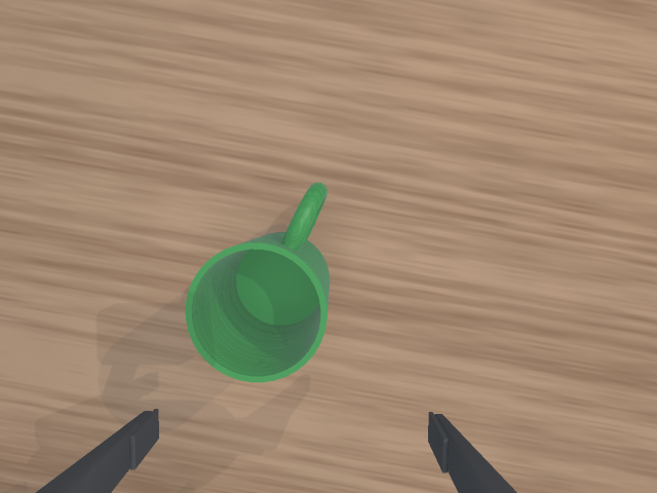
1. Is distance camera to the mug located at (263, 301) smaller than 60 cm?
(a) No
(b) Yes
(b) Yes
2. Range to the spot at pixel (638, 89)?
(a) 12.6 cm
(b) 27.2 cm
(b) 27.2 cm
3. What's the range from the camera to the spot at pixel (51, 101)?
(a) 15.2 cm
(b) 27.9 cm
(b) 27.9 cm
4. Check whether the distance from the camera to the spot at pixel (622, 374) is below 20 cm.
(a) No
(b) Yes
(a) No
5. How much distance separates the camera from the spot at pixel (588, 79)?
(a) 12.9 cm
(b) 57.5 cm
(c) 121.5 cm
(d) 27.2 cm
(d) 27.2 cm
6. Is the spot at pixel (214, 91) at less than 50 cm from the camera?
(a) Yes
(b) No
(a) Yes
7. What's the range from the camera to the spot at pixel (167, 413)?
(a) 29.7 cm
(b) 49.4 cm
(a) 29.7 cm
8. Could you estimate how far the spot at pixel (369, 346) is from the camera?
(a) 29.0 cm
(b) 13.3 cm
(a) 29.0 cm
